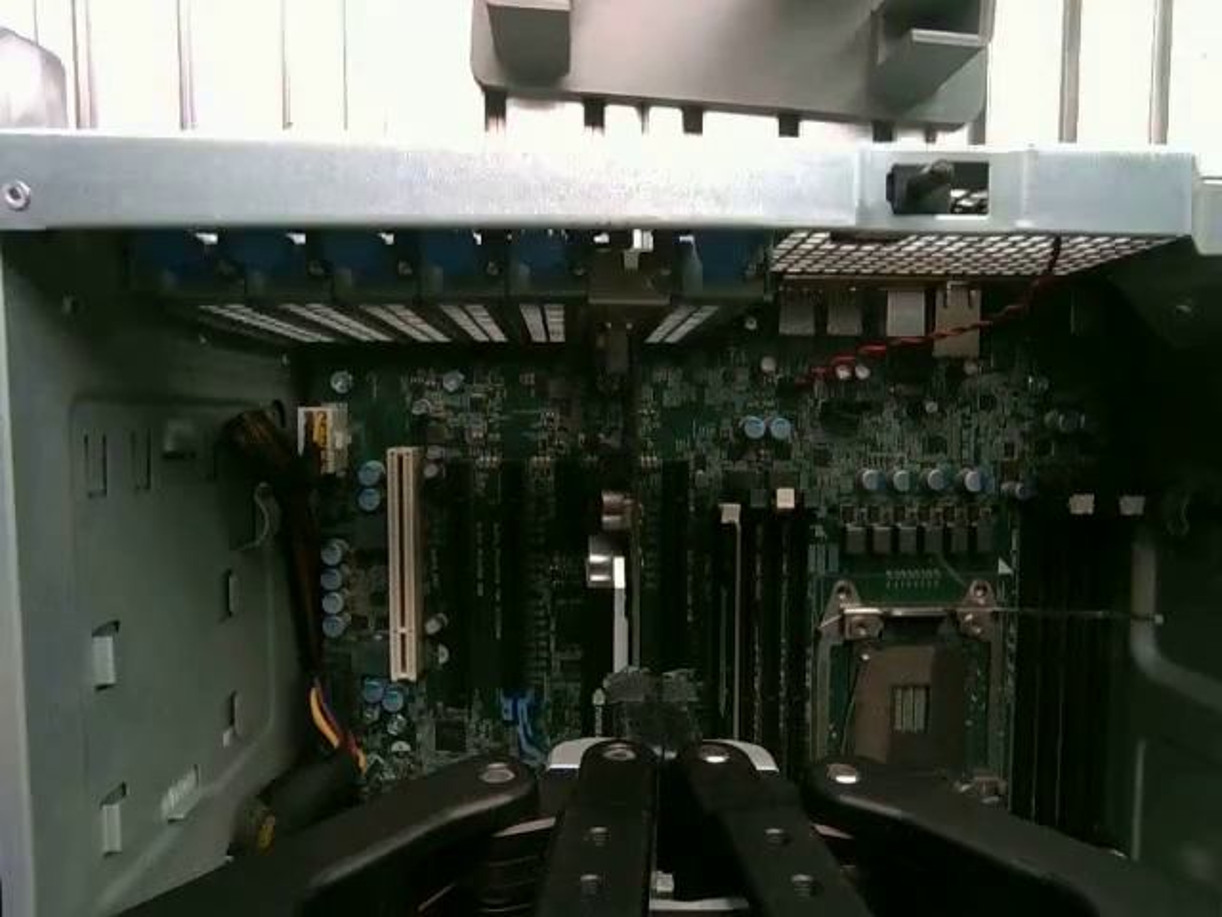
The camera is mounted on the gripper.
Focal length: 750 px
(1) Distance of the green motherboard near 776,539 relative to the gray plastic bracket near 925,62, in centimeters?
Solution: about 18.7 centimeters
